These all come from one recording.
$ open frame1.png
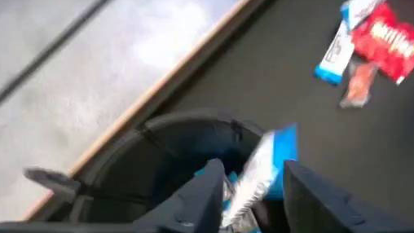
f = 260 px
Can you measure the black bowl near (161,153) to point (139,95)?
45.5 inches
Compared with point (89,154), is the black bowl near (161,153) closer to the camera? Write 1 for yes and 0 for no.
1
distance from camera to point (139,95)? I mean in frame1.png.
52.8 inches
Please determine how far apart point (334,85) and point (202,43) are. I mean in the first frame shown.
7.0 inches
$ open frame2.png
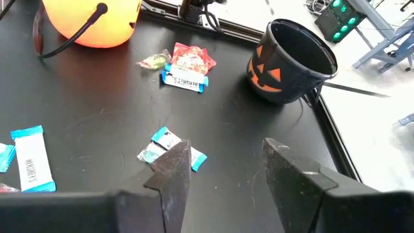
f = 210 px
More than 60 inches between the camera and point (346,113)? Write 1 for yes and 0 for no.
1
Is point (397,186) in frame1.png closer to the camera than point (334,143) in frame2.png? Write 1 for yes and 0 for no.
1
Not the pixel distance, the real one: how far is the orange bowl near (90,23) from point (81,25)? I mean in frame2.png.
1.2 inches
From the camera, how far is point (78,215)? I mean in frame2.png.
1.4 inches
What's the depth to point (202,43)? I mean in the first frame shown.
14.1 inches
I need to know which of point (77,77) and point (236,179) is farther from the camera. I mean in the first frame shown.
point (77,77)
